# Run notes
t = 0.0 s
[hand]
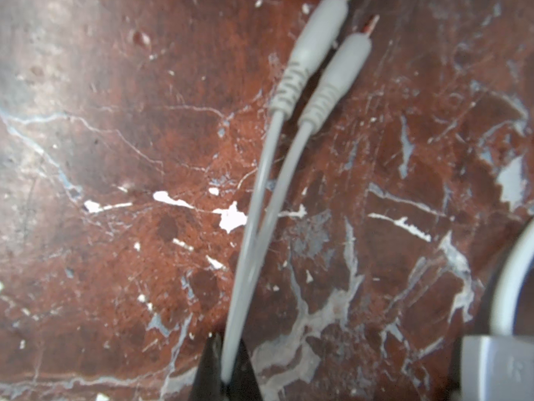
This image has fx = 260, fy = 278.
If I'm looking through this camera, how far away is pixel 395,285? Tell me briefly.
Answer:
Its depth is about 120 millimeters.
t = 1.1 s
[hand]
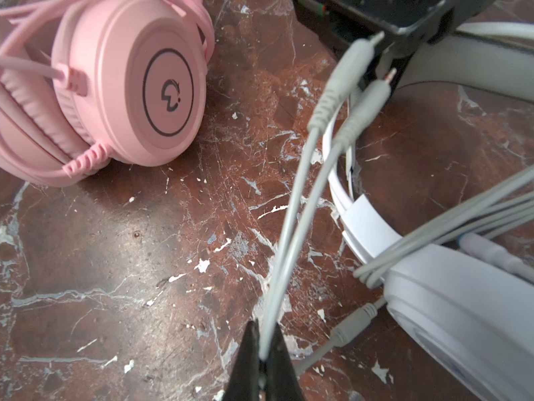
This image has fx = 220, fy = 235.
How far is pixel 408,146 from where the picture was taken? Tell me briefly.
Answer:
Pixel 408,146 sits about 199 millimeters away.
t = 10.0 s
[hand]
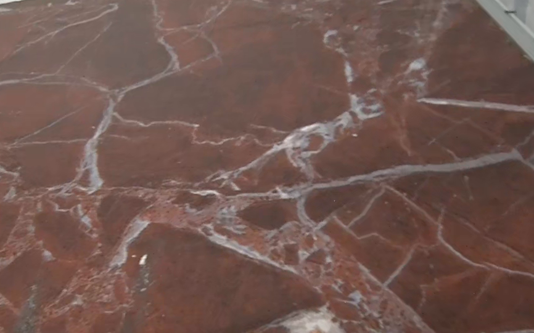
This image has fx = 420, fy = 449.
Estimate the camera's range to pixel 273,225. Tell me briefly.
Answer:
209 millimeters, roughly.
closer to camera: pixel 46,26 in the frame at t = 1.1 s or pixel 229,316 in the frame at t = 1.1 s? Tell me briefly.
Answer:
Pixel 46,26 in the frame at t = 1.1 s.
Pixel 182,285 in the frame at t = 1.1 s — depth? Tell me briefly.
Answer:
It's 172 millimeters away.
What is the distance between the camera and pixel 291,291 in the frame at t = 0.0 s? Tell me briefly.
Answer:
It's roughly 104 millimeters from the lens.
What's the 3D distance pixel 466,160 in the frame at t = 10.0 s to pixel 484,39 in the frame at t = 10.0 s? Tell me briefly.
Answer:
108 millimeters or so.
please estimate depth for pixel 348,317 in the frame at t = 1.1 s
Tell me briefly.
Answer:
Depth: 162 millimeters.
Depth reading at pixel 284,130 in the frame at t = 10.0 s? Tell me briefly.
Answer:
Around 255 millimeters.
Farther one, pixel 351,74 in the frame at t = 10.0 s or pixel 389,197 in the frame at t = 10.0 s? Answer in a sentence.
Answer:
Pixel 351,74 in the frame at t = 10.0 s is further away.
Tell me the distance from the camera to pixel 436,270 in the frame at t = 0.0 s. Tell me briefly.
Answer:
126 millimeters, roughly.
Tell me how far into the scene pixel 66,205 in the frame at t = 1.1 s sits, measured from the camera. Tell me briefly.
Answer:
Looks like 189 millimeters.
